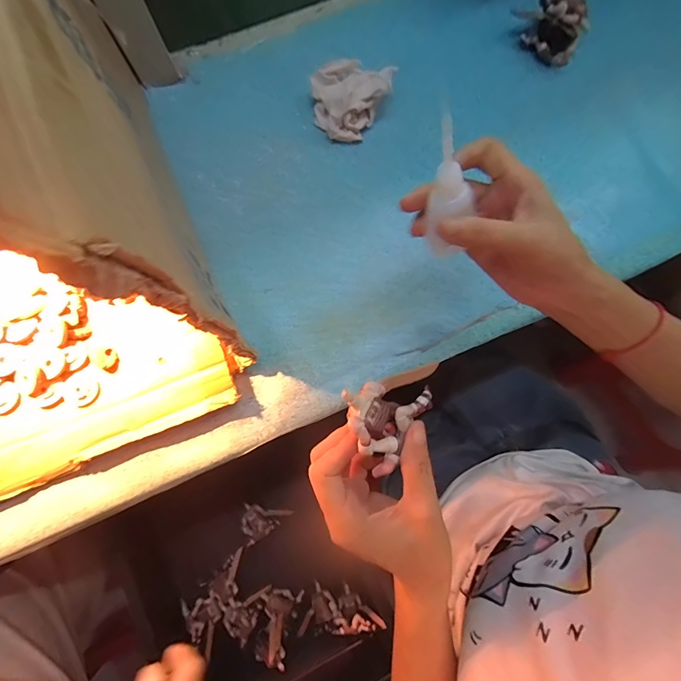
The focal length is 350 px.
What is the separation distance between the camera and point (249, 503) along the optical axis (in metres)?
0.580

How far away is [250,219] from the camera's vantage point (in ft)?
1.151

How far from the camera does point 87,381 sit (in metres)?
0.301

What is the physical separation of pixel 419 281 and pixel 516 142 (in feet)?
1.142

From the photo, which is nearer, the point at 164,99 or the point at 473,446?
the point at 164,99

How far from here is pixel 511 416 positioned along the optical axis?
1.578ft

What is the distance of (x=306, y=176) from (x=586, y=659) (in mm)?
409

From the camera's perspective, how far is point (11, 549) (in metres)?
0.289

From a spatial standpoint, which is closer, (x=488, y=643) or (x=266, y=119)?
(x=488, y=643)

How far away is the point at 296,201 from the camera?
1.164 feet

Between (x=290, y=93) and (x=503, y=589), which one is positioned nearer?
(x=503, y=589)

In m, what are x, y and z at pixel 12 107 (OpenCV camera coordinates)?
(-0.102, -0.073, 0.107)

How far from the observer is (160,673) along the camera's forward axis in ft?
1.243

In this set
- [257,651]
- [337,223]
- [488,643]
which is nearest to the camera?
[488,643]

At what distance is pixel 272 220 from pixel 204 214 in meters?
0.068

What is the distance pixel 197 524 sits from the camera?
571 millimetres

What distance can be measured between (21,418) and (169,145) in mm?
293

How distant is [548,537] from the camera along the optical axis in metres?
0.279

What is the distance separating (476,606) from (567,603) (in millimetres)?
73

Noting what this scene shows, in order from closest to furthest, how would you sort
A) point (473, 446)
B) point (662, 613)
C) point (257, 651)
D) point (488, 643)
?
point (662, 613)
point (488, 643)
point (473, 446)
point (257, 651)

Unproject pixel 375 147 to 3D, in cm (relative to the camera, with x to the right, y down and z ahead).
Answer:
(3.7, -20.4, 37.0)

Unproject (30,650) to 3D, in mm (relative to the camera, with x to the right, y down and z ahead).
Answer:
(-348, 349, 394)

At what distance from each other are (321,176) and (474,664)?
418mm
